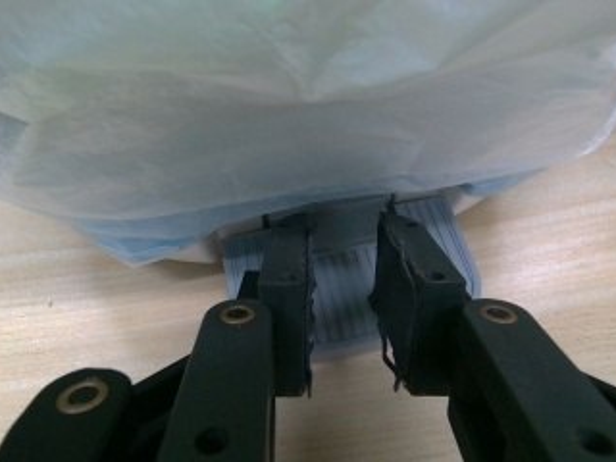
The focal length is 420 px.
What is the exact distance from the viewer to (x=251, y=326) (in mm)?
66

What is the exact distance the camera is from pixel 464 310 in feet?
0.227

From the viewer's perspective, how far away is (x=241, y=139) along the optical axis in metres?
0.078

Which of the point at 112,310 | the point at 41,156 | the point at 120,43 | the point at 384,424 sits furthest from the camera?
the point at 112,310

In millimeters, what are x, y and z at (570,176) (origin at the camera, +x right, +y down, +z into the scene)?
(96, -20, 151)

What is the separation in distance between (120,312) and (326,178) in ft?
0.270

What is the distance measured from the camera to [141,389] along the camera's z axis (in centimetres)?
6.2

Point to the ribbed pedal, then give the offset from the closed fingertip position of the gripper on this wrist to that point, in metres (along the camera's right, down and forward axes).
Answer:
[345,293], offset (-0.001, 0.008, -0.006)

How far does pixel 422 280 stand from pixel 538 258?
78 millimetres

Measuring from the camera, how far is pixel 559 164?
15.4 cm

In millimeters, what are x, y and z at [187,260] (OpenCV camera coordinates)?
(-35, 9, 122)

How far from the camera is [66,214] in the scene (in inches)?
3.44

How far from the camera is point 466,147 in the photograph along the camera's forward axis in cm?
9.0

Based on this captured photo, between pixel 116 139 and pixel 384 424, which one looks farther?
pixel 384 424

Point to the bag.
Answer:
[287, 116]

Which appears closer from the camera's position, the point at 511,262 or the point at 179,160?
the point at 179,160

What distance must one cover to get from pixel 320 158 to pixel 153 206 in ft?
0.122

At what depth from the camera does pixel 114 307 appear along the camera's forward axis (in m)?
0.126

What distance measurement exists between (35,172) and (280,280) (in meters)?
0.046
